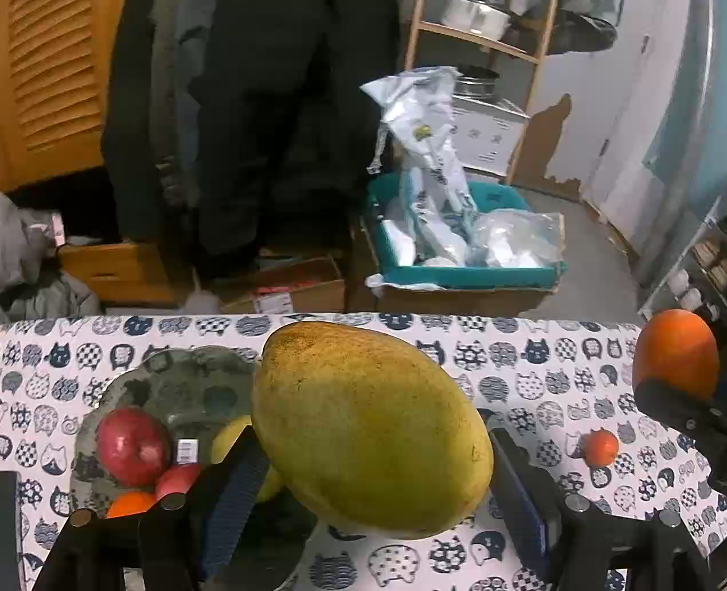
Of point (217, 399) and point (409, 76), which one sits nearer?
point (217, 399)

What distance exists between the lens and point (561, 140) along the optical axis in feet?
4.84

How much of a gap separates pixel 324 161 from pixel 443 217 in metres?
0.22

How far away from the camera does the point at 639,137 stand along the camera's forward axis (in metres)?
1.25

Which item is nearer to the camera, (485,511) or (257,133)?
(485,511)

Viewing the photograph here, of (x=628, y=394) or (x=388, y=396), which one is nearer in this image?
(x=388, y=396)

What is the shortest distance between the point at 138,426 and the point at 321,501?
25.4 centimetres

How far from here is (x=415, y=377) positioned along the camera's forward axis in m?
0.09

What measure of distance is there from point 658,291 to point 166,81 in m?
1.59

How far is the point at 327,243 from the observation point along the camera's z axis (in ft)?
2.73

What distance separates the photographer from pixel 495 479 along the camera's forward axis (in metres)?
0.09

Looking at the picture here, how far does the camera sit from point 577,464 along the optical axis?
0.32 m

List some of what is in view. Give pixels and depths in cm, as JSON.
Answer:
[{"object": "mottled grey-green plate", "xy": [175, 381], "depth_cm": 32.7}, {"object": "red apple", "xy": [133, 447], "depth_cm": 23.1}, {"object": "mango", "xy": [370, 427], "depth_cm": 8.1}]

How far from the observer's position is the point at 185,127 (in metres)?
0.43

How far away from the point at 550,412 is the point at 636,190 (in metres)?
1.68

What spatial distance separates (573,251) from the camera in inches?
52.99

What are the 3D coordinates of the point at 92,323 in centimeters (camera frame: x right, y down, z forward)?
(-33.9, 2.3, 34.3)

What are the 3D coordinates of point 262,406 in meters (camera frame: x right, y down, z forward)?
(-0.028, 0.031, 0.092)
